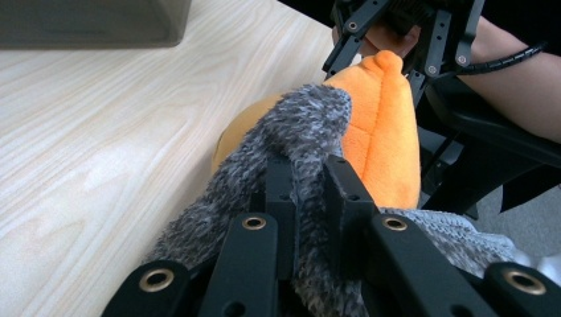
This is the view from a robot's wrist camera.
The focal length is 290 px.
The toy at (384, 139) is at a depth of 0.13 meters.
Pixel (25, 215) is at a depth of 0.17 meters.
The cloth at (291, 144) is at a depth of 0.11 meters.
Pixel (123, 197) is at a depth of 0.19 meters.
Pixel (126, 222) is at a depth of 0.18 meters.
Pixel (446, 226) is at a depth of 0.09 meters.
